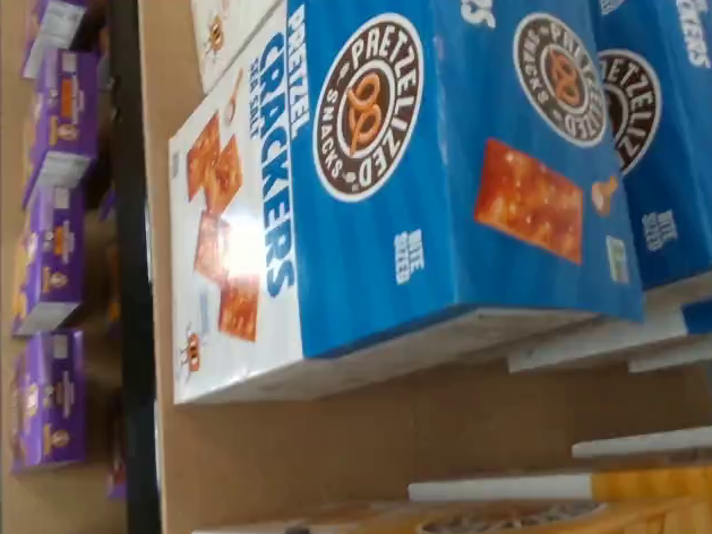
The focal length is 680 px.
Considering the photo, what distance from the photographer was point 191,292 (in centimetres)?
31.7

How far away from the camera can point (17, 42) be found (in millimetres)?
1022

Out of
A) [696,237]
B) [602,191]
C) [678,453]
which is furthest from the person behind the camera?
[678,453]

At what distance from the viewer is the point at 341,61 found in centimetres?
22.4

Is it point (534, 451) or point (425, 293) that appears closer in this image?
point (425, 293)

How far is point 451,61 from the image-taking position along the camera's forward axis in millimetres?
182

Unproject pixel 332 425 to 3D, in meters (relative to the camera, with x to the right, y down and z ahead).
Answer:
(-0.013, 0.087, 0.372)

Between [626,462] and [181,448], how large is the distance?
21.1 cm

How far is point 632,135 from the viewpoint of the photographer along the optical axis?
0.26 m

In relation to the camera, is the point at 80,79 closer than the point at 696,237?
No

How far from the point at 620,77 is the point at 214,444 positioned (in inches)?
9.66

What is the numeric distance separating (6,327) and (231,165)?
0.75 meters

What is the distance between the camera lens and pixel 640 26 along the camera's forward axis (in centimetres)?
26.5

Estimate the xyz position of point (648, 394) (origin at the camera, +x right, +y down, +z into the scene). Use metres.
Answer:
(0.225, 0.098, 0.524)

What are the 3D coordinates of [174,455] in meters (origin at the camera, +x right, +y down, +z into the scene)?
(-0.085, 0.089, 0.323)

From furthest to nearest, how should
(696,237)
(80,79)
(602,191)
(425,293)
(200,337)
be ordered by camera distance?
(80,79) → (200,337) → (696,237) → (602,191) → (425,293)

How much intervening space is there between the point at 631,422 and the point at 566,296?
0.38 meters

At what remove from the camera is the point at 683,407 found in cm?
54.3

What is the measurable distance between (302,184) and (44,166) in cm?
70.1

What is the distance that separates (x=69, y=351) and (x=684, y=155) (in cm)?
66.7

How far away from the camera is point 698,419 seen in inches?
21.56

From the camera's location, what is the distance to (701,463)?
0.26 m
